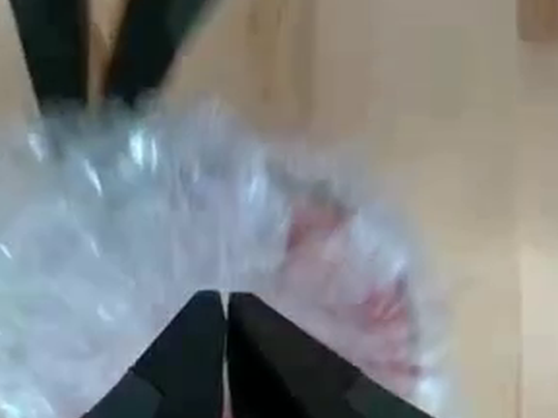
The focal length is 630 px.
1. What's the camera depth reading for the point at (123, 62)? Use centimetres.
11.3
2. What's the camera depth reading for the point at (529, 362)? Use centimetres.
27.1
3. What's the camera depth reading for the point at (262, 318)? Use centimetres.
9.3
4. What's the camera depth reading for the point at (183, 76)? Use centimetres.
23.2
